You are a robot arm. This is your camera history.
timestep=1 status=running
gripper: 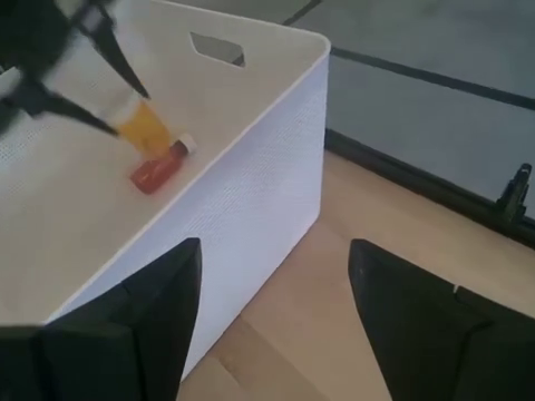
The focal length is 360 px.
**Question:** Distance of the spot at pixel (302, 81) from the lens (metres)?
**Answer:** 0.250 metres.

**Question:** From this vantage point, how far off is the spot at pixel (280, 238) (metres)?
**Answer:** 0.366 metres.

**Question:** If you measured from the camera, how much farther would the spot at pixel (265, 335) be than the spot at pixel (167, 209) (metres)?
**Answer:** 0.162 metres.

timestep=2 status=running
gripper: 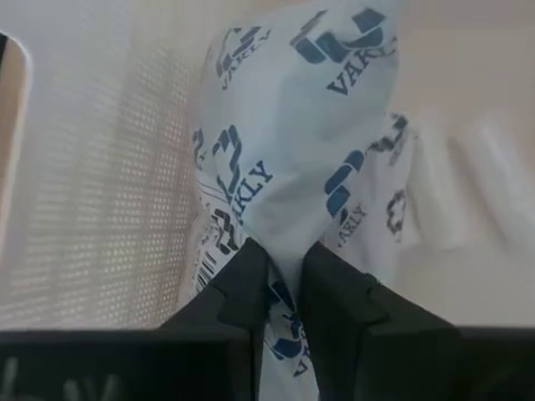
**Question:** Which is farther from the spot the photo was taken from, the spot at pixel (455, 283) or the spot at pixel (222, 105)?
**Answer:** The spot at pixel (455, 283).

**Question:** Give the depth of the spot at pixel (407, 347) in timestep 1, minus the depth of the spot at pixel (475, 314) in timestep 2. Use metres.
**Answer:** -0.139 metres.

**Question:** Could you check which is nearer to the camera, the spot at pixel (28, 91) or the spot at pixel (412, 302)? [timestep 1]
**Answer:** The spot at pixel (412, 302).

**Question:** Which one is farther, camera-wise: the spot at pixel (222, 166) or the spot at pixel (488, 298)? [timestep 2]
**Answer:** The spot at pixel (488, 298).

